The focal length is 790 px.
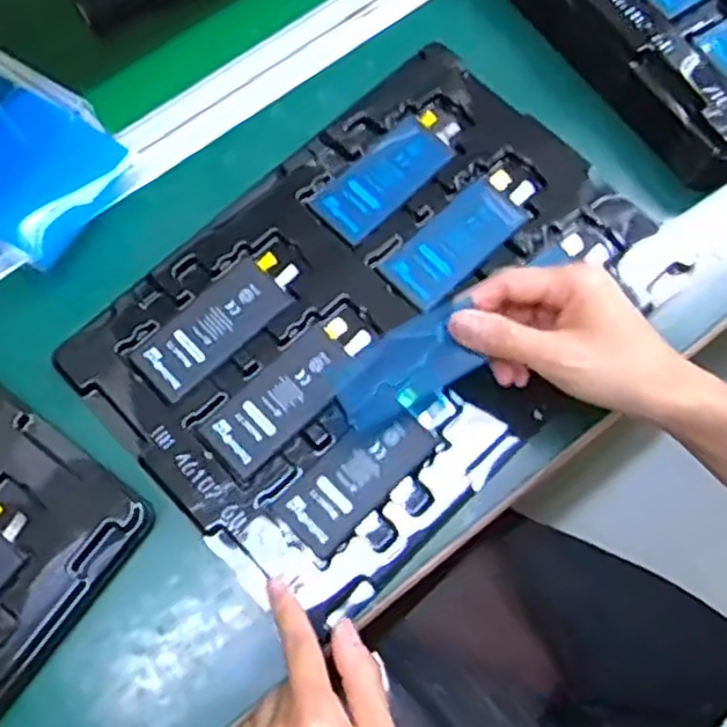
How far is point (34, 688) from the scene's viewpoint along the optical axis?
0.401 metres

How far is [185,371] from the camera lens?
1.514ft

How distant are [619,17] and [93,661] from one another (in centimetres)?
49.3

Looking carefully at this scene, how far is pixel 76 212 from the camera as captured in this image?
0.458 meters

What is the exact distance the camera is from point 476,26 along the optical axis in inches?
22.11

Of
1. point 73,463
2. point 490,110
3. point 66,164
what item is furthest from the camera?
point 490,110

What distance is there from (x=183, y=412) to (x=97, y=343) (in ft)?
0.227

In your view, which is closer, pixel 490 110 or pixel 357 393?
pixel 357 393

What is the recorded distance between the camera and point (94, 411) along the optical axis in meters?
0.456

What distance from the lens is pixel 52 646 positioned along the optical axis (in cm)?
39.7

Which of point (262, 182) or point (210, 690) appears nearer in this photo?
point (210, 690)

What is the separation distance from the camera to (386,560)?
1.425 ft

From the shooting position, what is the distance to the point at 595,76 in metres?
0.539

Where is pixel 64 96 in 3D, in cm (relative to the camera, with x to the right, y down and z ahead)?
(-18.9, -16.8, 48.0)

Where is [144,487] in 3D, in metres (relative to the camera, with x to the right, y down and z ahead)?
(-0.125, 0.071, 0.440)

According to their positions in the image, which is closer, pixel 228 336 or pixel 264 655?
pixel 264 655

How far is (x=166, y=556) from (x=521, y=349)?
0.223 metres

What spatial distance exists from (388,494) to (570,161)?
0.811 feet

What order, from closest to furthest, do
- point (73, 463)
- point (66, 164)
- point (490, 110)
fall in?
point (73, 463), point (66, 164), point (490, 110)

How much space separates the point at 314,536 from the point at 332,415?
0.071 metres

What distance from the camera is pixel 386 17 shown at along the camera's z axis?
55.4 centimetres

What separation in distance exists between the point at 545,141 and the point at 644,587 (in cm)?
33.8

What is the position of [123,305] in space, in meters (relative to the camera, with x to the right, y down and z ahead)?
(-0.148, -0.036, 0.473)
